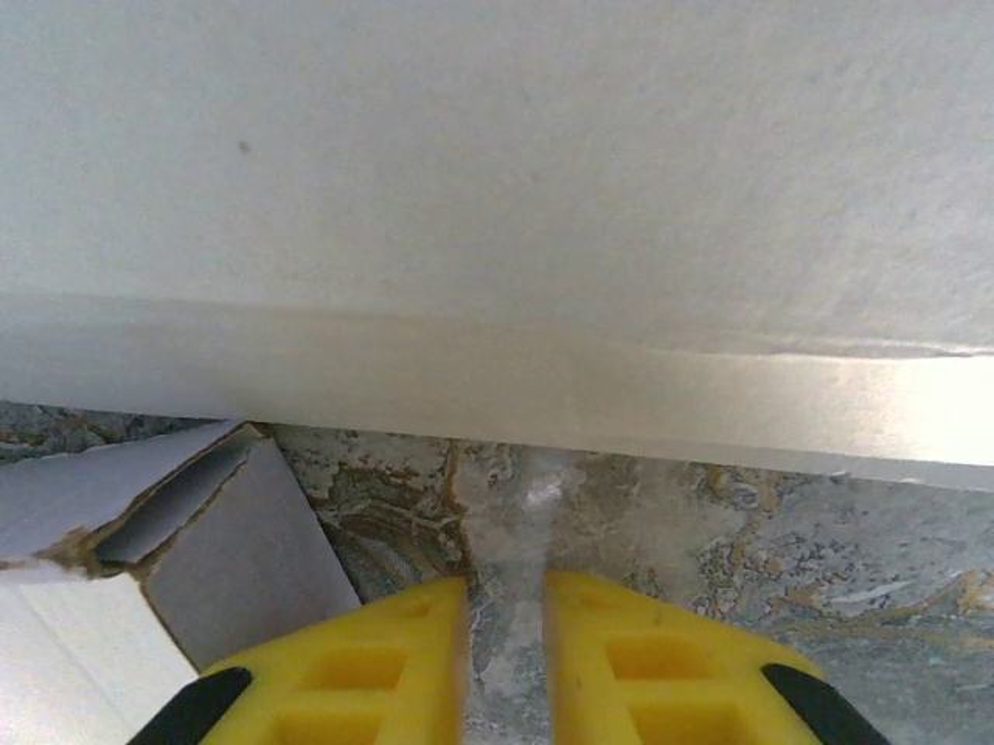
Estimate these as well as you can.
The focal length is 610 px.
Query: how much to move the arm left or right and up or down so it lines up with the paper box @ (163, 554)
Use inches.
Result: 1.4 to the left, then 1.1 up
